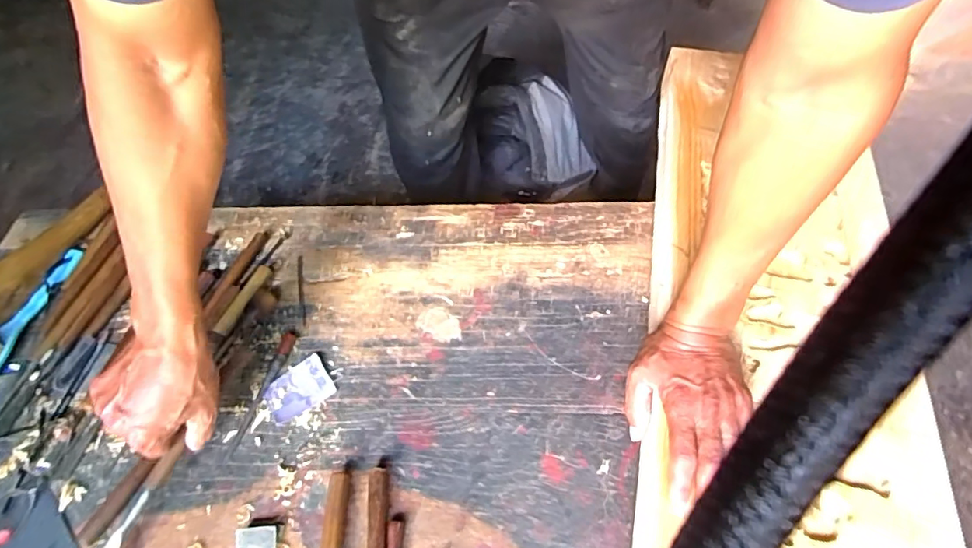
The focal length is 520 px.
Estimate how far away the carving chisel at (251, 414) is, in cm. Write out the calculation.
Edges: (291, 329), (230, 457)
Physical size ≈ 15.8 cm
Size in the image = sqrt((291 - 230)^2 + (457 - 329)^2) = 142 px
Depth = focal length * physical size / size in the image = 520 * 15.8 / 142 = 57.9 cm
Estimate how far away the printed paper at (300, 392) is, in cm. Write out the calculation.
Edges: (267, 409), (328, 371)
Physical size ≈ 8.1 cm
Size in the image = sqrt((328 - 267)^2 + (409 - 371)^2) = 72 px
Depth = focal length * physical size / size in the image = 520 * 8.1 / 72 = 58.5 cm
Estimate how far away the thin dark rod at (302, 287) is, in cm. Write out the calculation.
Edges: (299, 255), (304, 328)
Physical size ≈ 9.2 cm
Size in the image = sqrt((304 - 299)^2 + (328 - 255)^2) = 73 px
Depth = focal length * physical size / size in the image = 520 * 9.2 / 73 = 65.5 cm
